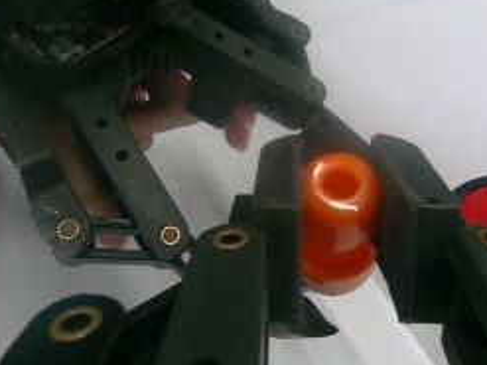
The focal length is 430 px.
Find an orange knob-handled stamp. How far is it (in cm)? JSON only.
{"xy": [336, 208], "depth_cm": 9.2}
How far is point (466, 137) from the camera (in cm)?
26.2
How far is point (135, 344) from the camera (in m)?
0.061
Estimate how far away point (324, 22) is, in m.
0.388
